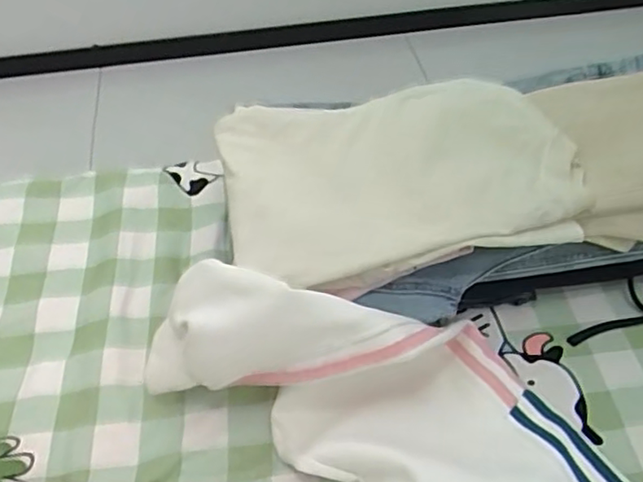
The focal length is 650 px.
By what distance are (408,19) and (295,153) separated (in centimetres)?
132.2

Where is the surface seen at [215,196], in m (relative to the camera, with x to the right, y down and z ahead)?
(-0.127, -0.053, 0.774)

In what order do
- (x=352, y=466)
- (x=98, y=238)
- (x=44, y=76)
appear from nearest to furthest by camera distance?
(x=352, y=466) < (x=98, y=238) < (x=44, y=76)

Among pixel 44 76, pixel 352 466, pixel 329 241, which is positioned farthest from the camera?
pixel 44 76

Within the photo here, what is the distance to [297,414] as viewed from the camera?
0.589 m

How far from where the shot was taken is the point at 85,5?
1587mm

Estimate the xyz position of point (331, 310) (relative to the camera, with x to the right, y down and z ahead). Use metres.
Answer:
(0.008, 0.056, 0.519)

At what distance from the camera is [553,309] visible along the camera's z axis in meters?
0.663

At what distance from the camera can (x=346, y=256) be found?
0.562 m

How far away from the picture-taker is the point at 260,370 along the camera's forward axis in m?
0.543

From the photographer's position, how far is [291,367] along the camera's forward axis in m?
0.539

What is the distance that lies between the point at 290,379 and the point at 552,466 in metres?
0.226

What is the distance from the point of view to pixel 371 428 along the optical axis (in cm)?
54.7

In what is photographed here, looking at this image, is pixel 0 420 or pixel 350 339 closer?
pixel 350 339

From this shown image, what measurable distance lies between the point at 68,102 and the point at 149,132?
0.733ft

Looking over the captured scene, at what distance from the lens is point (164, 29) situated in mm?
1626

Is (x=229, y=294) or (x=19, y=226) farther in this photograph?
(x=19, y=226)

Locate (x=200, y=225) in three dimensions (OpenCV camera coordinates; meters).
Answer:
(-0.139, -0.017, 0.743)

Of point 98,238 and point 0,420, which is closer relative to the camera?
point 0,420

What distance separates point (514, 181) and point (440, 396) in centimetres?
20.8

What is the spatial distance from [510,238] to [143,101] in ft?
4.732

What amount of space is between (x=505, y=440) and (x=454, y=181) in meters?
0.231

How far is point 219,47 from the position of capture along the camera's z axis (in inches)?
67.84
